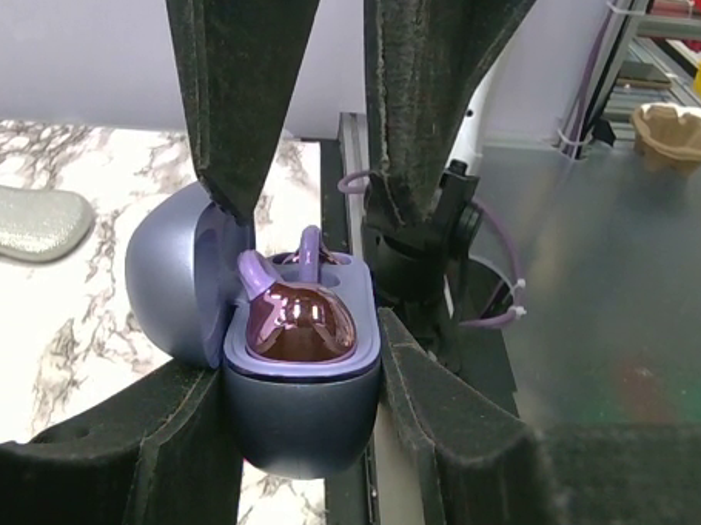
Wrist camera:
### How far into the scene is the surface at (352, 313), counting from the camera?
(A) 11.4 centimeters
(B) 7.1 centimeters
A

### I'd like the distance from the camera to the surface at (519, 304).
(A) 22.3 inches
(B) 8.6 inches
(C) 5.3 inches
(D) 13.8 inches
A

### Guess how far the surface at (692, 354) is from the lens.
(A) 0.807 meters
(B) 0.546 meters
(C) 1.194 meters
B

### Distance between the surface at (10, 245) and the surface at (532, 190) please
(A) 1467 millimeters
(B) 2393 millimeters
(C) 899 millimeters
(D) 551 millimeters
D

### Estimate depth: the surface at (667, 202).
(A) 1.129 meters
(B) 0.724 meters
B

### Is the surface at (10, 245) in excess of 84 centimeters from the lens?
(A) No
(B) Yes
A

